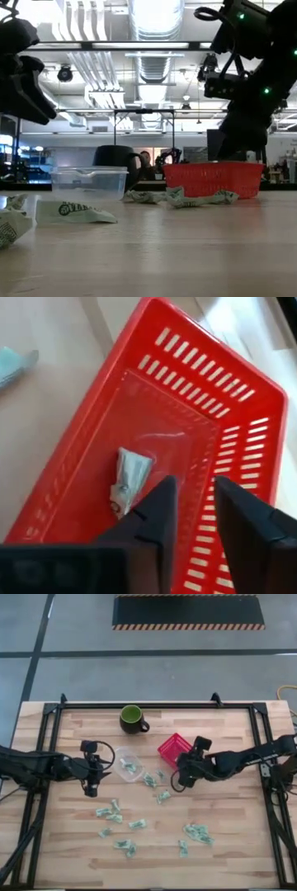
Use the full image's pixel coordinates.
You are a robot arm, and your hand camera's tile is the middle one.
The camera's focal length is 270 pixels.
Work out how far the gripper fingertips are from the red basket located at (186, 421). I'd put it at 3.9 inches.
